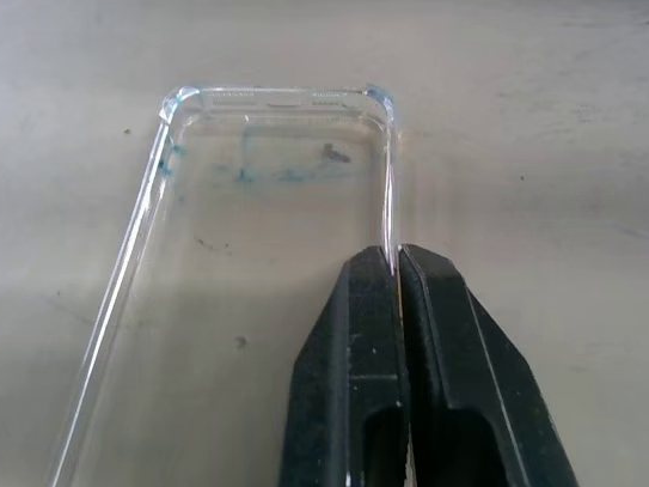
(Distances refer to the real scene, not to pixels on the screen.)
Any idea how far the point at column 49, row 354 is from the point at column 515, row 223?
approximately 0.104 meters
How much larger is the depth of the point at column 46, row 208 than that of the point at column 363, row 304?
approximately 0.043 meters
what depth is the point at column 515, row 223 at
approximately 0.105 meters
the depth at the point at column 2, row 209?
approximately 0.117 meters
Judge whether the point at column 49, row 354 lies more than 0.04 meters away from the camera. Return a boolean.
true
